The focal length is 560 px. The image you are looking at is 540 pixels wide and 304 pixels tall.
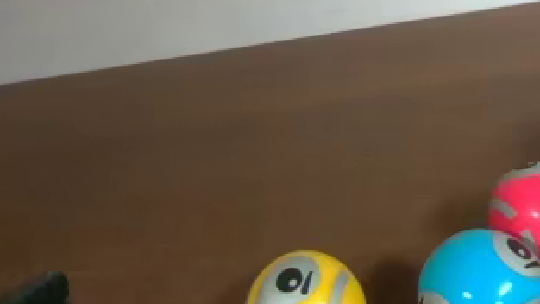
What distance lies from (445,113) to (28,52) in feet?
1.659

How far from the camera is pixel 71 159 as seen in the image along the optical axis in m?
0.522

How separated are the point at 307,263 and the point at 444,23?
40.5 cm

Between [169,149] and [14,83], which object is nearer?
[169,149]

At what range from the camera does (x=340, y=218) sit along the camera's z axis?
366mm

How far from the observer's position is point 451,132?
0.411 metres

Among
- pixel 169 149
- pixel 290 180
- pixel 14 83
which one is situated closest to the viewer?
pixel 290 180

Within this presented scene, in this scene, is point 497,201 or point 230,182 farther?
point 230,182

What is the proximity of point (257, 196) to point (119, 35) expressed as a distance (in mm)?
346

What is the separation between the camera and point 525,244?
245 mm

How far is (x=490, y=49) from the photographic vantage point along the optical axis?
505mm

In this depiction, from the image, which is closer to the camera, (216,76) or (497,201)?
(497,201)

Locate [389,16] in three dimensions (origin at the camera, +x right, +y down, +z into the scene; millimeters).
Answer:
(133, -151, 604)

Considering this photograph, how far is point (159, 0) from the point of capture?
63.3 centimetres

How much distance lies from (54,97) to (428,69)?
411mm

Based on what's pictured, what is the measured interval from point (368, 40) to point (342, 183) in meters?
0.240

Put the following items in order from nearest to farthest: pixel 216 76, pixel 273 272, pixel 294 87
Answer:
1. pixel 273 272
2. pixel 294 87
3. pixel 216 76

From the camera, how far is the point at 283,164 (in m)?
0.432

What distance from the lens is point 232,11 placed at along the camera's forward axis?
2.059 feet

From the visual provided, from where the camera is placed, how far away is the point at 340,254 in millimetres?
340

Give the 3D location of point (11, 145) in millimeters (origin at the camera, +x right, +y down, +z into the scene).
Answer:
(-243, -7, 571)

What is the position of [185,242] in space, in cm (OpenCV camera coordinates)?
(-5.4, 5.9, 38.7)

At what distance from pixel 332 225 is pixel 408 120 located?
128mm
